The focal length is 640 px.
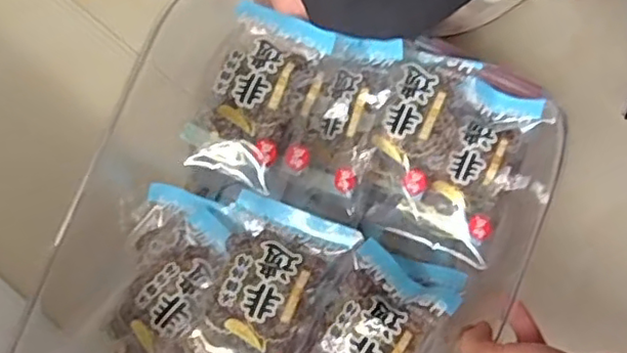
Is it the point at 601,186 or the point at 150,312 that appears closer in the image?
the point at 150,312

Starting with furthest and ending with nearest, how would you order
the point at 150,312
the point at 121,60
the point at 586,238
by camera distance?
1. the point at 121,60
2. the point at 586,238
3. the point at 150,312

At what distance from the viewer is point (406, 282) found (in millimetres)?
378

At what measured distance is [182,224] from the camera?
1.425 ft

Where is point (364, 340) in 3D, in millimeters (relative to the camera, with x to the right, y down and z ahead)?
(29, 94, 360)

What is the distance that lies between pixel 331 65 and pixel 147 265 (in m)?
0.17

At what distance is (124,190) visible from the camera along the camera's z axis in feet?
1.48

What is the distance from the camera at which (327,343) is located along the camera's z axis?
0.37 meters

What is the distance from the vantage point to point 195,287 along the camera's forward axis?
39.8cm

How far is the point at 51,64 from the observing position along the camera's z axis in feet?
1.93

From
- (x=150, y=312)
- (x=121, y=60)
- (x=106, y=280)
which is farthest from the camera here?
(x=121, y=60)

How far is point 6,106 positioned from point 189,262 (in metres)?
0.27

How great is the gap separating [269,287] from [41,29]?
350mm

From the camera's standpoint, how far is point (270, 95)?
403 millimetres

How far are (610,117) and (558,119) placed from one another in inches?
6.97

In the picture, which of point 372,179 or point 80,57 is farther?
point 80,57

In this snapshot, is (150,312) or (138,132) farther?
(138,132)

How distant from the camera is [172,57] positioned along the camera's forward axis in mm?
457

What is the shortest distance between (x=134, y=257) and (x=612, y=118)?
401mm

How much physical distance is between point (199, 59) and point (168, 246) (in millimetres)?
131

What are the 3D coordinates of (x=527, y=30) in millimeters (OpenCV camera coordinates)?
(190, -131, 555)

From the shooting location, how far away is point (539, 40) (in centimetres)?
55.1

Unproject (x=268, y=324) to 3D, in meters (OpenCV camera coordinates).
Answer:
(-0.025, 0.085, 0.367)
